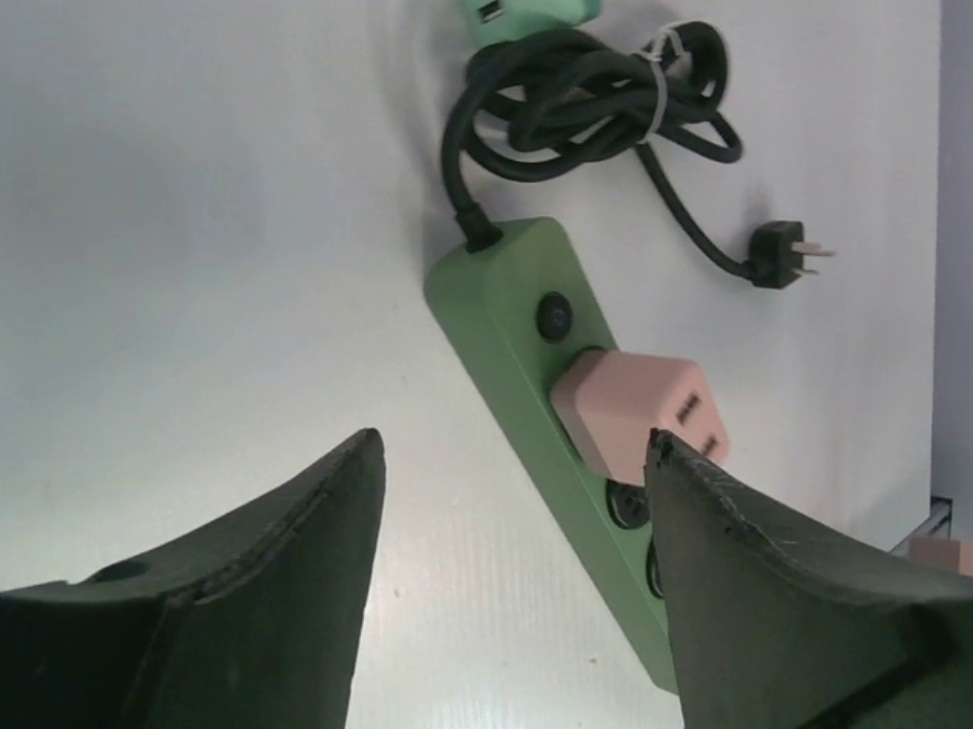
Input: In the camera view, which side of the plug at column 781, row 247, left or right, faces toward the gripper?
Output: Left.
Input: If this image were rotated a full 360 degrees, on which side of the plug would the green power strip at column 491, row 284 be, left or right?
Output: Left.
